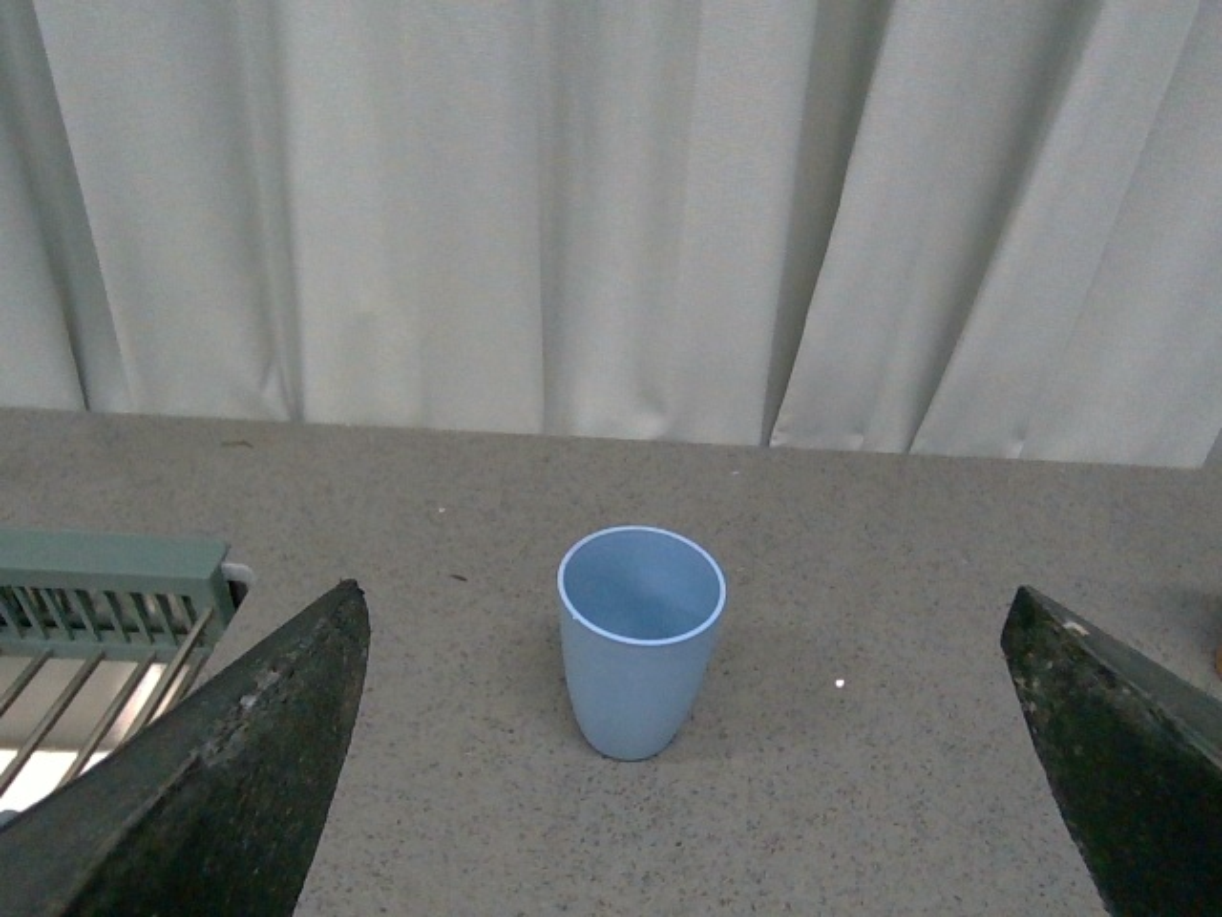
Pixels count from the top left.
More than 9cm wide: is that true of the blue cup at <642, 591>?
nope
